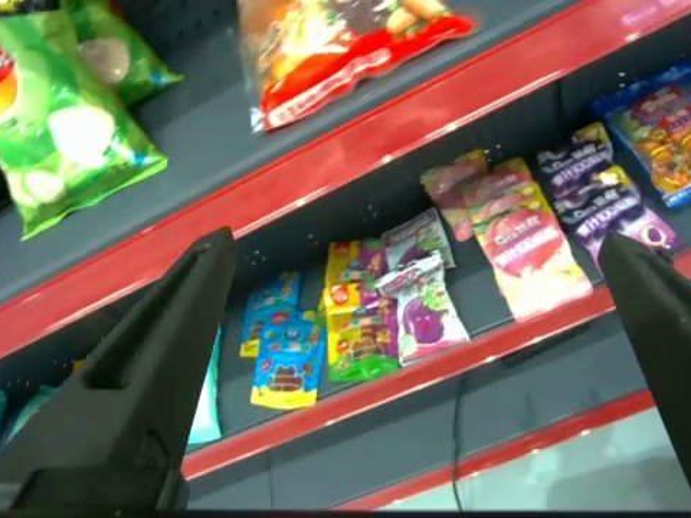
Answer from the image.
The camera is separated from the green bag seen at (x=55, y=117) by 0.43 m.
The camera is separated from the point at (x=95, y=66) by 0.50 m.
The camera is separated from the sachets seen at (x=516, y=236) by 0.66 m.
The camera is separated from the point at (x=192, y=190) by 0.39 m.
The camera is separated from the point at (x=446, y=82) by 0.34 m.
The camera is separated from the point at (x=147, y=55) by 0.53 m.
